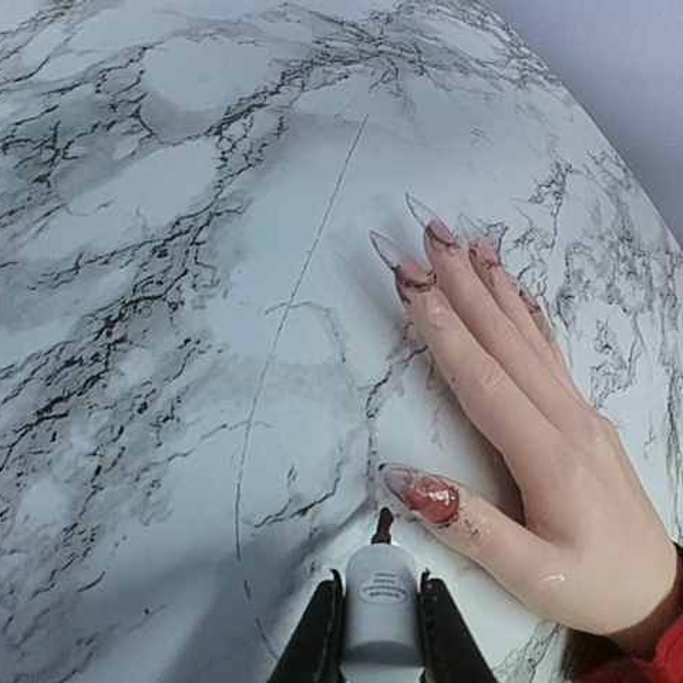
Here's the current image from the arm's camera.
the thumb nail at x=427, y=494 measured width - 11 millimetres
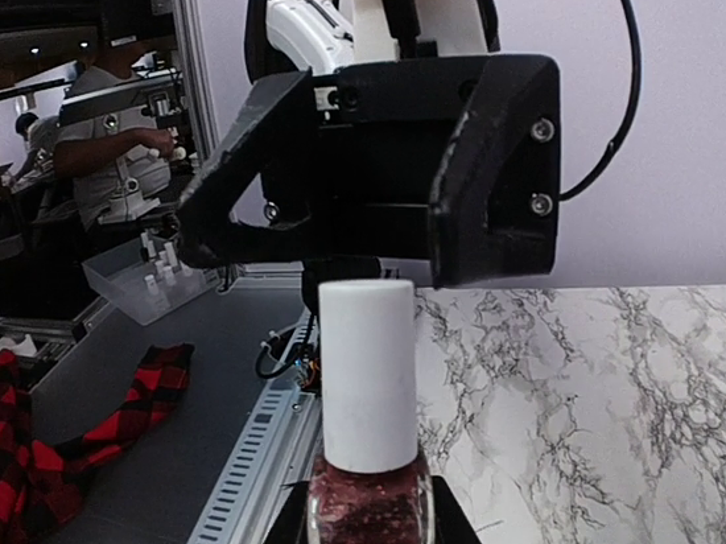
the white cap at x=367, y=332 measured width - 15 millimetres
